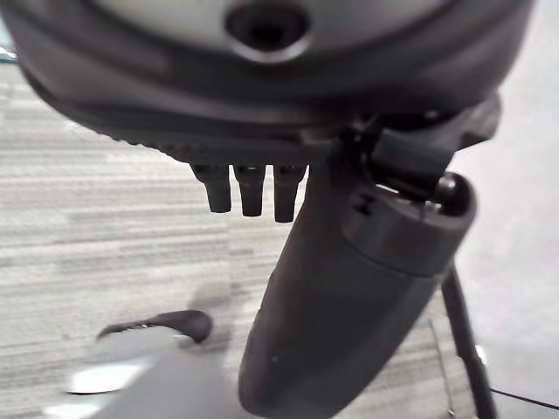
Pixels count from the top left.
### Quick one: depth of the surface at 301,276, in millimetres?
69mm or so.

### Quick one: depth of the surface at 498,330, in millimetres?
610mm or so.

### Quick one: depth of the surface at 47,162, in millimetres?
573mm or so.

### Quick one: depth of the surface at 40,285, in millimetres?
511mm or so.

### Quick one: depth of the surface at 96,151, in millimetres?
605mm or so.

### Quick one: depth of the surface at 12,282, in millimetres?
500mm or so.

